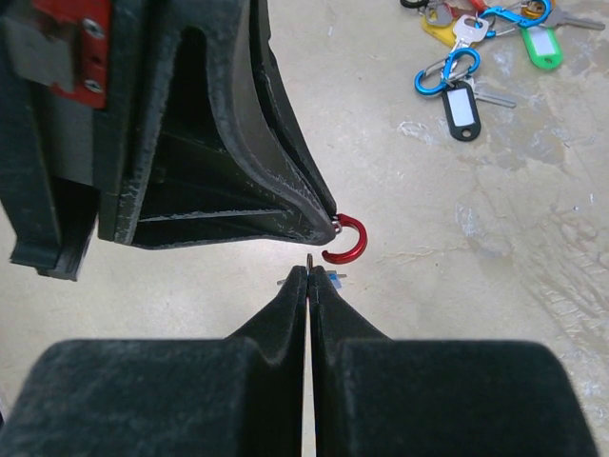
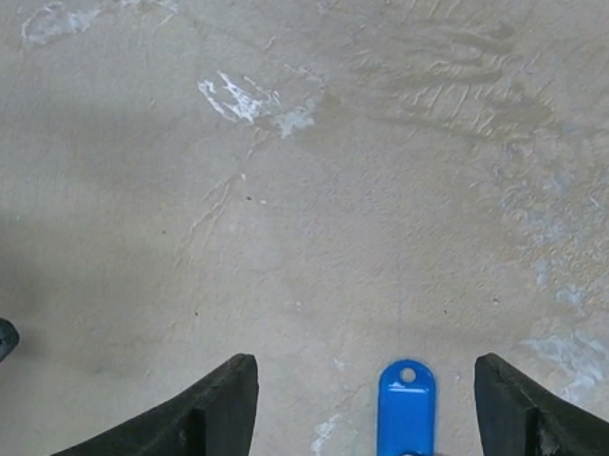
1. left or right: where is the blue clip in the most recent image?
right
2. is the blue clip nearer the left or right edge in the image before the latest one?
right
